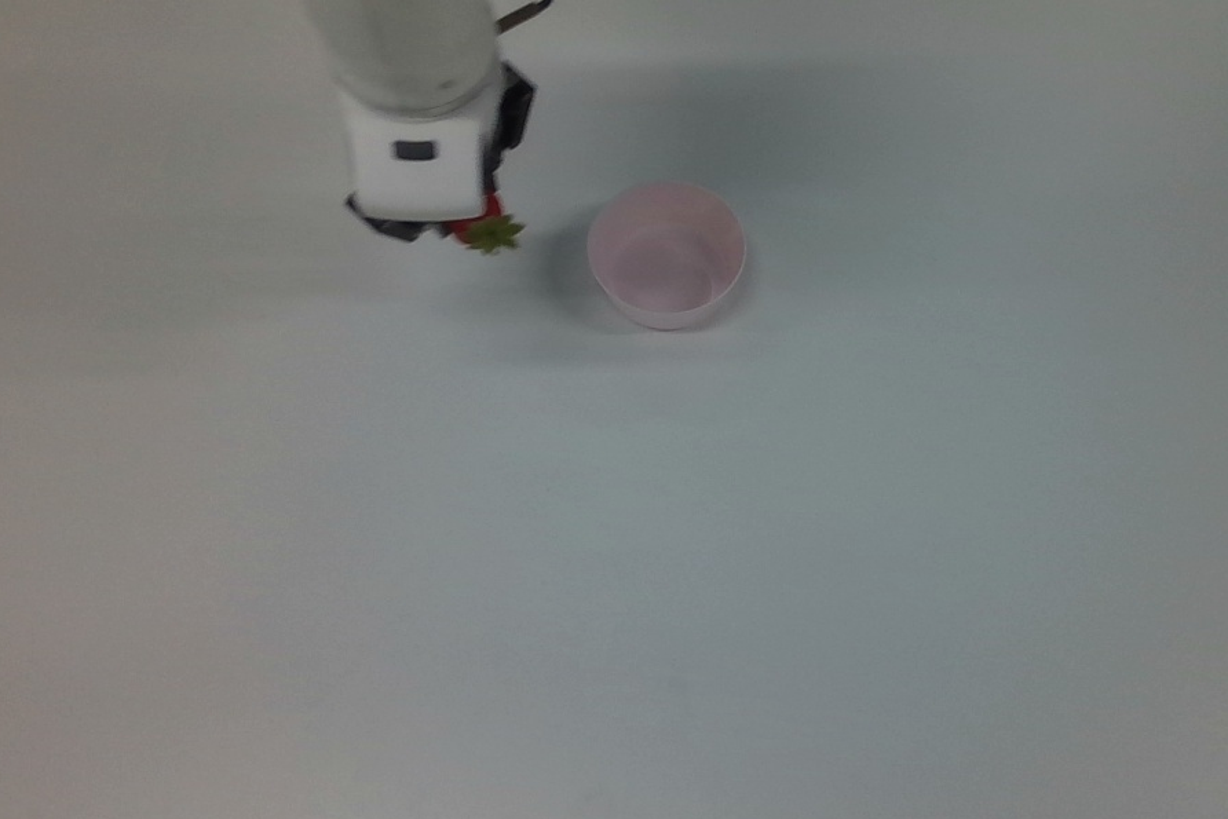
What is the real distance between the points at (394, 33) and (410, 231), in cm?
25.4
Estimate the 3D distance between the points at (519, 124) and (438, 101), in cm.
18.4
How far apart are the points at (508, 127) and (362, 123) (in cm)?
17.7
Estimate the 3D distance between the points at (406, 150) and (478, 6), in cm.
9.6
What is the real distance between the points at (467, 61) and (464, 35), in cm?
3.0
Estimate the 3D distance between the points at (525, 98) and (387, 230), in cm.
11.8
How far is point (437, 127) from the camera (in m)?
0.62
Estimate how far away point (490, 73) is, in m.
0.62
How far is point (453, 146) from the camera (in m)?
0.63
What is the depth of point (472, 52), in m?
0.59
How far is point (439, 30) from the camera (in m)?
0.55
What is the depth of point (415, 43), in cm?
54.7
